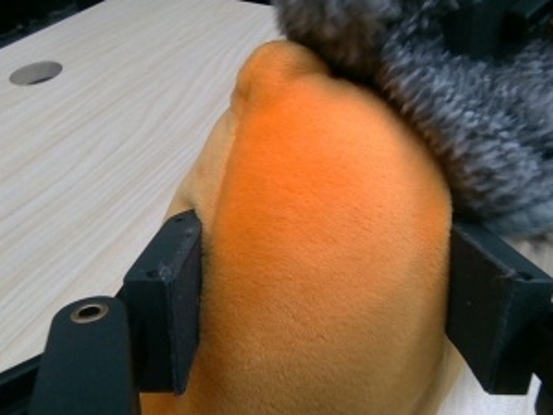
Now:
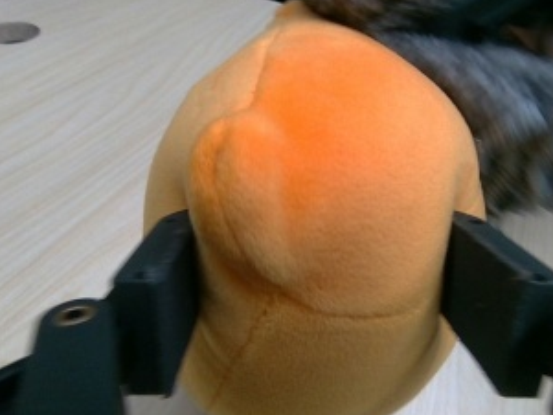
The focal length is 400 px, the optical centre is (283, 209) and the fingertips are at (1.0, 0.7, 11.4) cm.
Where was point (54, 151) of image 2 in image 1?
[77, 185]
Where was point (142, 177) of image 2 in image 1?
[157, 203]
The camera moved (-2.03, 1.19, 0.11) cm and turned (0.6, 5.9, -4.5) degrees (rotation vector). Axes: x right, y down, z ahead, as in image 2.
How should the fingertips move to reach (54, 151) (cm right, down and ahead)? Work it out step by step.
Same point in image 1: (77, 185)
Lens distortion: small
Corrected for the turn = (77, 185) rotated by (-0.6, -5.9, 4.5) degrees = (25, 169)
Shift in x = 25 − 54 = -29 px
Pixels from centre = 25 − 283 = -258 px
Depth = (focal length × move right − pixels from centre × move ahead) ÷ shift = (400 × (-2.03) − (-258) × 0.11) ÷ (-29) = (-812 − (-28.38)) ÷ (-29) = -783.62 ÷ (-29) = 27.0 cm
Right of the camera ≈ -15.6 cm
Down from the camera ≈ -4.0 cm
From the fingertips = (right, down, depth) − fingertips = (-15.6, -4.0, 27.0) − (1.0, 0.7, 11.4) = (-16.6, -4.7, 15.6) cm
Is that point where the fingertips would close? no
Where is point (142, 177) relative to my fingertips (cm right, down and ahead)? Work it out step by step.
Same point in image 1: (157, 203)
Lens distortion: small
Corrected for the turn = (157, 203) rotated by (-0.6, -5.9, 4.5) degrees = (111, 195)
Shift in x = 111 − 142 = -31 px
Pixels from centre = 111 − 283 = -172 px
Depth = (focal length × move right − pixels from centre × move ahead) ÷ shift = (400 × (-2.03) − (-172) × 0.11) ÷ (-31) = (-812 − (-18.92)) ÷ (-31) = -793.08 ÷ (-31) = 25.6 cm
Right of the camera = (x − centre x) × depth ÷ focal length = (142 − 283) × 25.6 ÷ 400 = -9.0 cm
Down from the camera = (y − centre y) × depth ÷ focal length = (177 − 209) × 25.6 ÷ 400 = -2.0 cm
From the fingertips = (right, down, depth) − fingertips = (-9.0, -2.0, 25.6) − (1.0, 0.7, 11.4) = (-10.0, -2.7, 14.2) cm
Is that point where the fingertips would close? no
